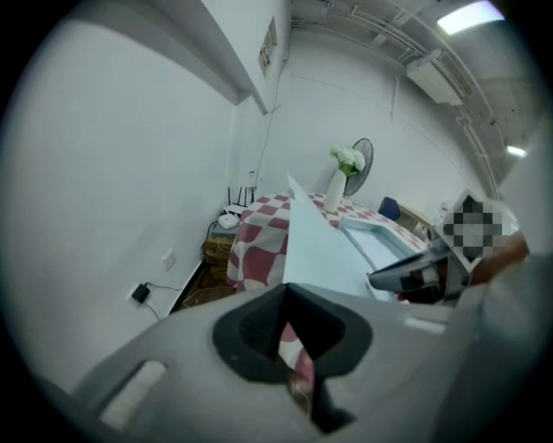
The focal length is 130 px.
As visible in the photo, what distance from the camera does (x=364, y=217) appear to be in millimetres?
661

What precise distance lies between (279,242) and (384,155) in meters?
2.337

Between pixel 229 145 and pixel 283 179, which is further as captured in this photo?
pixel 283 179

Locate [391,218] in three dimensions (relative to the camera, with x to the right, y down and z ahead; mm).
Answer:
(1628, -29, 1614)

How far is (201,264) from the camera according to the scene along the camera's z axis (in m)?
0.949

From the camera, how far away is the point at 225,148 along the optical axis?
98.6 cm

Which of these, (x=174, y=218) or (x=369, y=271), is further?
(x=174, y=218)

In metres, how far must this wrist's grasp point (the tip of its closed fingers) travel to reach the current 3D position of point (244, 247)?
0.208

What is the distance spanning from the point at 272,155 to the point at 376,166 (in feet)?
5.292

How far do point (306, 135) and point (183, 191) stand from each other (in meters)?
1.637

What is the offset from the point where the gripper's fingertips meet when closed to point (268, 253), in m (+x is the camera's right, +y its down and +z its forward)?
(-0.040, 0.023, 0.181)

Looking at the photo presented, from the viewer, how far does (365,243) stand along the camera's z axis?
0.384m

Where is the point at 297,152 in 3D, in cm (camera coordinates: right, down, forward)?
(21.1, -94.1, 168.8)

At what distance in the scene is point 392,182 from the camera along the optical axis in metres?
1.800

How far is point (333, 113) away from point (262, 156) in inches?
45.97

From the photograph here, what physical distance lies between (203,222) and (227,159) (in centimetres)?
61.3

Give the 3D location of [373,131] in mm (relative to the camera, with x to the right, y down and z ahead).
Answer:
(1355, -1317, 1485)

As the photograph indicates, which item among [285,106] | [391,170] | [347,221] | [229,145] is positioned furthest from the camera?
[391,170]

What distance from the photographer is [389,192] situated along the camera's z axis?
6.184ft

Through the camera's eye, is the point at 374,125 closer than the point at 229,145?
No

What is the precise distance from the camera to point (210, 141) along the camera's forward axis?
0.736m

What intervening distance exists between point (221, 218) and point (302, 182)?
1.282 m

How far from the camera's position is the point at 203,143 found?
67.1 centimetres

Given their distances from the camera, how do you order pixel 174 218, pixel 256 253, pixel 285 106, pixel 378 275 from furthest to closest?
pixel 285 106, pixel 174 218, pixel 256 253, pixel 378 275

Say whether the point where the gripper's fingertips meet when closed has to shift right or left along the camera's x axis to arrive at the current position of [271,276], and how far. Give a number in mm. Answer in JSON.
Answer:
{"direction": "left", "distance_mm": 29}

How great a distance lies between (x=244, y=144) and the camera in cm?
112.1

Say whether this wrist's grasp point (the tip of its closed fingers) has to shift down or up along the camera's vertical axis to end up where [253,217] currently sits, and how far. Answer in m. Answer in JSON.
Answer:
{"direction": "up", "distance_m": 0.063}
